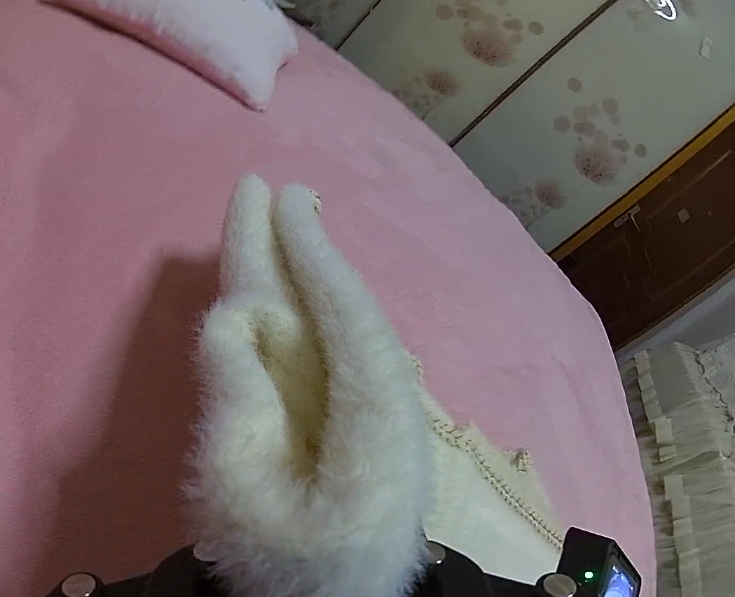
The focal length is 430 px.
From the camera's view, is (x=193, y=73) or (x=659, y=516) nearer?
(x=193, y=73)

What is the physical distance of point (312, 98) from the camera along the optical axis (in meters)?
0.759

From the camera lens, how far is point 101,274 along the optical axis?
259 mm

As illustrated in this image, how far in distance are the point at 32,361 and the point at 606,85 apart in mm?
2110

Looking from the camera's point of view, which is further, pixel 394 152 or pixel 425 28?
pixel 425 28

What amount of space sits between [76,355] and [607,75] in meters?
2.088

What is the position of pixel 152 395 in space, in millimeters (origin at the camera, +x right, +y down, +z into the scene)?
(-129, 56, 233)

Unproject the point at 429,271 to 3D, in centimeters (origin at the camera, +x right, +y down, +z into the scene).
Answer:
(8.4, -3.8, 58.7)

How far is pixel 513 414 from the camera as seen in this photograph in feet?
1.661

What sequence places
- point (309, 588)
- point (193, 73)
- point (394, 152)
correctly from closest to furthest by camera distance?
point (309, 588) < point (193, 73) < point (394, 152)

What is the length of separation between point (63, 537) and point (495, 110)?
6.770ft

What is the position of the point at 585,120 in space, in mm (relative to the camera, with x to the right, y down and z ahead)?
(994, -831, 1668)

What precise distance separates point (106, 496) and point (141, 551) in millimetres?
35

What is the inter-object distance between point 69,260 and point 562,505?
58.5cm

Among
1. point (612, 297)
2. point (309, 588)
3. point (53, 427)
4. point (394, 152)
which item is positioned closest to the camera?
point (309, 588)

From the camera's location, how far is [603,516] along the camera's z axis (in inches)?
21.09

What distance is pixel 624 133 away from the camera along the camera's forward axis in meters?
1.622

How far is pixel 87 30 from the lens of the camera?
0.423 meters

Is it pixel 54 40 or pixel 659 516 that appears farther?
pixel 659 516

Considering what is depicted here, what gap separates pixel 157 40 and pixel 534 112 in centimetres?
169.5

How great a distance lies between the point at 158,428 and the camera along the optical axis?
0.222 m

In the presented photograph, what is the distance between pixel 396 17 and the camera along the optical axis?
171.3cm

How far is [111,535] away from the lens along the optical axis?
16.6cm
